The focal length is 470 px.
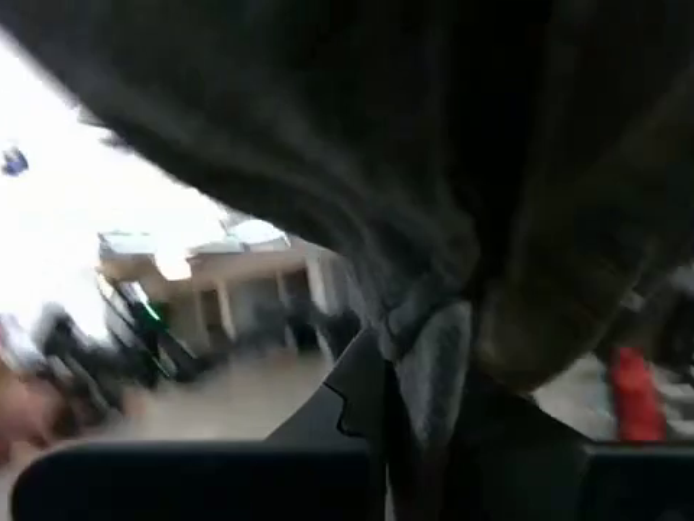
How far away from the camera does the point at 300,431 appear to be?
58 mm

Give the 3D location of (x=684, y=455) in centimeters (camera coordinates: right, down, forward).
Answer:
(2.5, 1.4, 3.4)

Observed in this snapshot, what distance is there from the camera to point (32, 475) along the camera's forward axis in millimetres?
35

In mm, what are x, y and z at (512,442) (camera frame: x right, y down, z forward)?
(20, 22, 56)

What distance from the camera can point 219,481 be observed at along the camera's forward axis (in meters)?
0.035

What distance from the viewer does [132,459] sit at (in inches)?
1.35

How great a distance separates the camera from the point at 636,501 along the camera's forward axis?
1.40 inches

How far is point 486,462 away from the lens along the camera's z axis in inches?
2.18

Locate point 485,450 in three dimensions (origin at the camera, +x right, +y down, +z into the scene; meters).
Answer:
(0.017, 0.023, 0.056)

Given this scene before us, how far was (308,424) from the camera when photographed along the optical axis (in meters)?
0.061

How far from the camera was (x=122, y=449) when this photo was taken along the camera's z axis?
3.4cm

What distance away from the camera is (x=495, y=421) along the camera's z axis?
0.202ft
